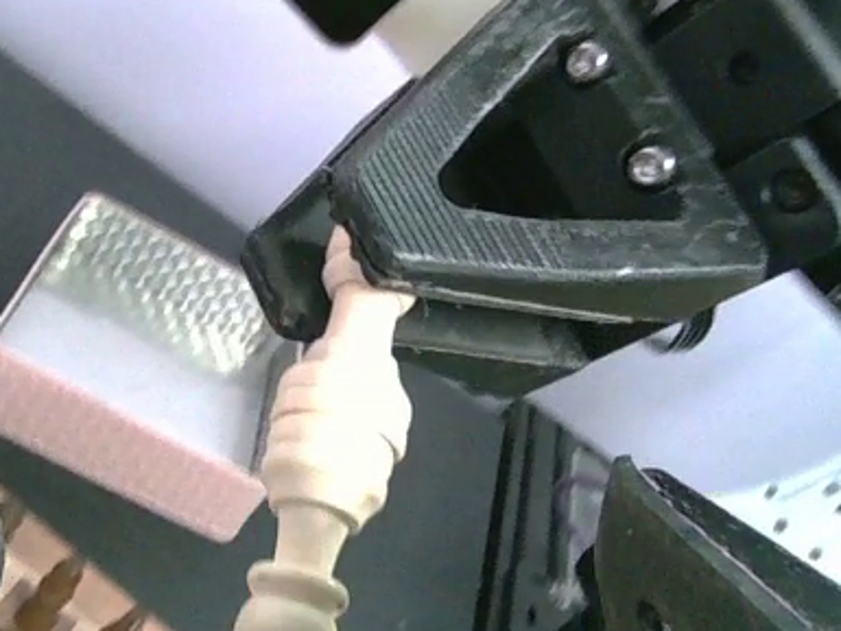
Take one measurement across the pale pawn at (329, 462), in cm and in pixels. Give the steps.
Physical size ≈ 1.5 cm
Edge pixels: (266, 441), (386, 481)
Size in pixels = √((386 − 266)² + (481 − 441)²) = 126 px
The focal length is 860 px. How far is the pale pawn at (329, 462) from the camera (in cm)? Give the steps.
Distance = focal length × physical size ÷ size in pixels = 860 × 1.5 ÷ 126 = 10.2 cm
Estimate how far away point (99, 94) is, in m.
0.79
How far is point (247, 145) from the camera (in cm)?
76.5
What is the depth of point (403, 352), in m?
0.13
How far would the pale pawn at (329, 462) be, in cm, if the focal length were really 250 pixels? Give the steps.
Distance = focal length × physical size ÷ size in pixels = 250 × 1.5 ÷ 126 = 3.0 cm
